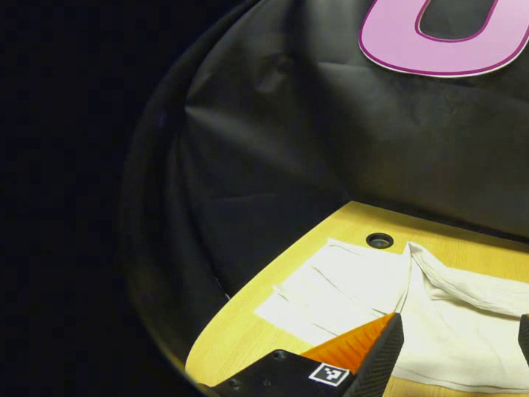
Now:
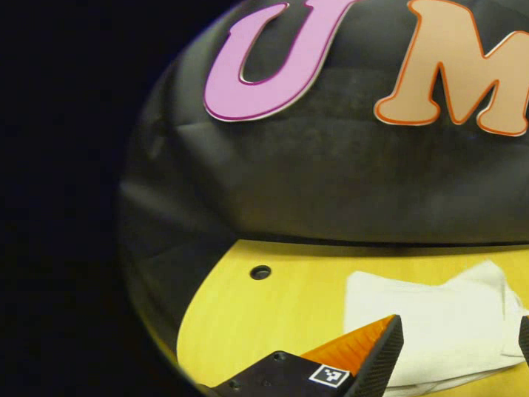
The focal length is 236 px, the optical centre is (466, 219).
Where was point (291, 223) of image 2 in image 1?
[434, 195]
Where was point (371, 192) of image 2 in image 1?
out of view
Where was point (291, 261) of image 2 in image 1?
[416, 235]
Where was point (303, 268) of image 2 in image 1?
[430, 245]
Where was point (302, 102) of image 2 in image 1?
[495, 75]
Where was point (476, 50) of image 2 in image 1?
out of view
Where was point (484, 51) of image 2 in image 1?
out of view
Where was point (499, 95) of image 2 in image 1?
out of view
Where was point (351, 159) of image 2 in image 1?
[528, 146]
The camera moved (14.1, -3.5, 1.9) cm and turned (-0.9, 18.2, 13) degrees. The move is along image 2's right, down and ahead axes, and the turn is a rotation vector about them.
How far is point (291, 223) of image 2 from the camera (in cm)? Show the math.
In image 1: (434, 195)
Lens distortion: too large to triangulate
Depth ≈ 36.7 cm
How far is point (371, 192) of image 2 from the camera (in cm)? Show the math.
In image 1: out of view, so can't triangulate
Depth ≈ 39.5 cm
